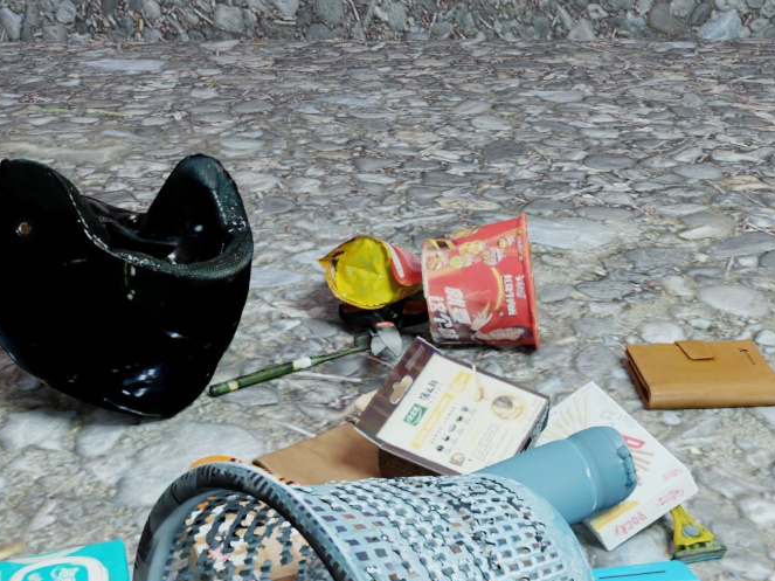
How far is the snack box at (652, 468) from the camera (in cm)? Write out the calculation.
Opposite edges: (570, 394), (654, 521)
Real size ≈ 12.3 cm
Size in pixels = √((654 - 570)² + (521 - 394)²) = 152 px
Focal length ≈ 1070 px
Depth = focal length · real size / size in pixels = 1070 · 12.3 / 152 = 86.6 cm
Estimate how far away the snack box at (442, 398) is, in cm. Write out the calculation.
Opposite edges: (360, 414), (547, 413)
Real size ≈ 15.2 cm
Size in pixels = √((547 - 360)² + (414 - 413)²) = 187 px
Depth = focal length · real size / size in pixels = 1070 · 15.2 / 187 = 87.0 cm
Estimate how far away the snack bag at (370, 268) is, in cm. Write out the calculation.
Opposite edges: (319, 264), (421, 264)
Real size ≈ 11.3 cm
Size in pixels = 421 - 319 = 102 px
Depth = focal length · real size / size in pixels = 1070 · 11.3 / 102 = 118.5 cm
